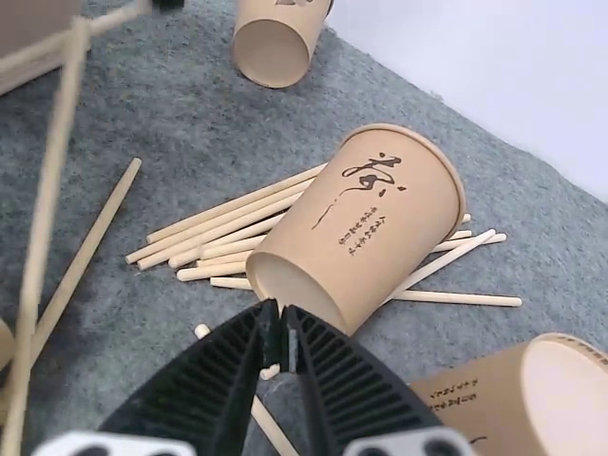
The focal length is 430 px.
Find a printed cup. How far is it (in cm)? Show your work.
Location: (366, 223)
Edge pixels: (307, 188), (410, 273)
Apparent span = √((410 - 307)² + (273 - 188)²) = 134 px
Physical span ≈ 5.8 cm
Depth = focal length · physical span / apparent span = 430 · 5.8 / 134 = 18.6 cm
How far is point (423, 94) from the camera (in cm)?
36.1
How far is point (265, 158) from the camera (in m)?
0.252
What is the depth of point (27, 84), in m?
0.227
